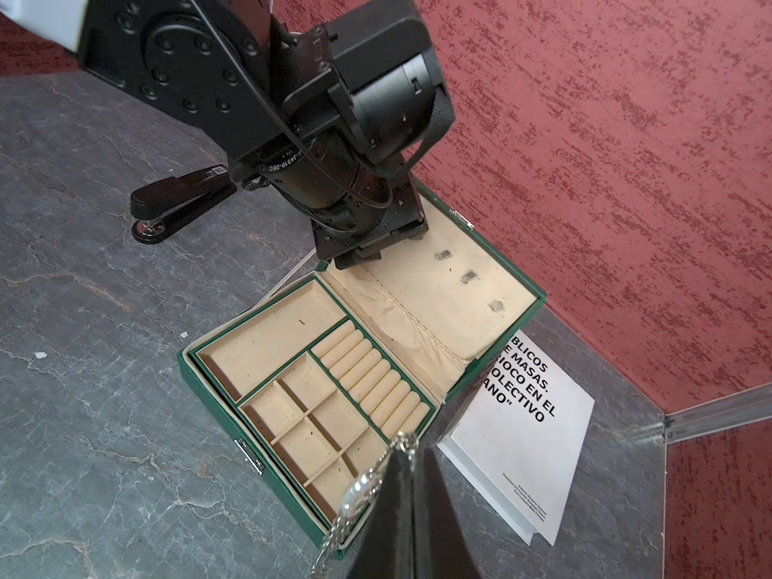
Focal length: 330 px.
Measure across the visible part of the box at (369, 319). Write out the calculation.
Actual size: about 30.3 cm
Edges: (244, 453), (464, 219)
Size in pixels = sqrt((464 - 244)^2 + (453 - 219)^2) = 321 px
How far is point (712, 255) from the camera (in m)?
0.496
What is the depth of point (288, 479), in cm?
29.3
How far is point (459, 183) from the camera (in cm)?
67.5
